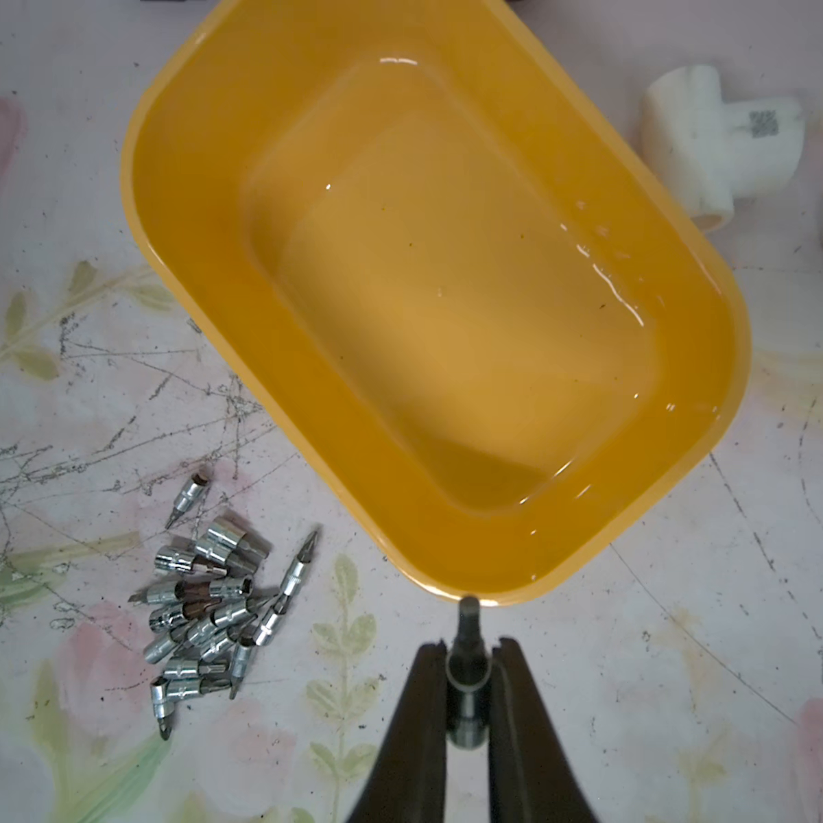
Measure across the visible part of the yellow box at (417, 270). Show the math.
Physical size ≈ 16.3 cm
Edge pixels: (262, 401), (601, 116)
Apparent size = √((601 - 262)² + (401 - 116)²) = 443 px
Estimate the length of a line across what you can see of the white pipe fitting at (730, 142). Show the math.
Physical size ≈ 6.6 cm
Edge pixels: (672, 71), (771, 192)
Apparent size = √((771 - 672)² + (192 - 71)²) = 156 px
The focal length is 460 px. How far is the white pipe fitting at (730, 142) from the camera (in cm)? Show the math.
Distance = focal length · physical size / apparent size = 460 · 6.6 / 156 = 19.5 cm
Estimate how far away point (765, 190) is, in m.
0.207
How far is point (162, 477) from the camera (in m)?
0.259
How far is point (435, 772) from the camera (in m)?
0.065
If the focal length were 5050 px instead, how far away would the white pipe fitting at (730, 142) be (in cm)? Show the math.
Distance = focal length · physical size / apparent size = 5050 · 6.6 / 156 = 213.7 cm
